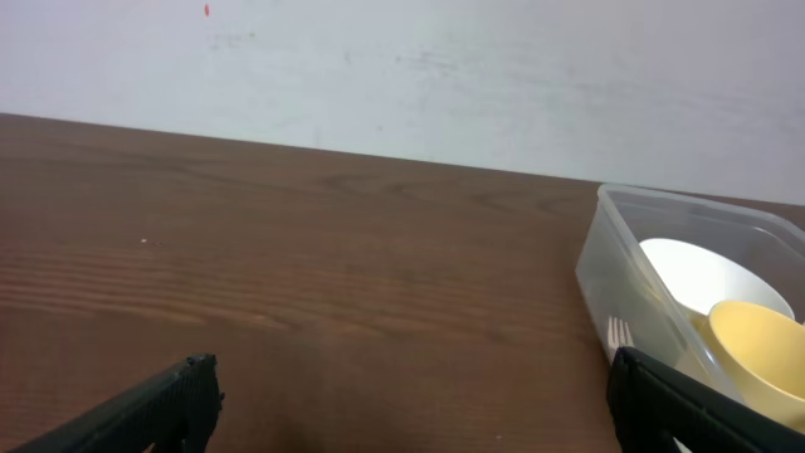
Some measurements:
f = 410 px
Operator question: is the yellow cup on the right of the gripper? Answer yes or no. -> yes
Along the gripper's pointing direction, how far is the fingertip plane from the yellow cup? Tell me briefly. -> About 136 mm along the axis.
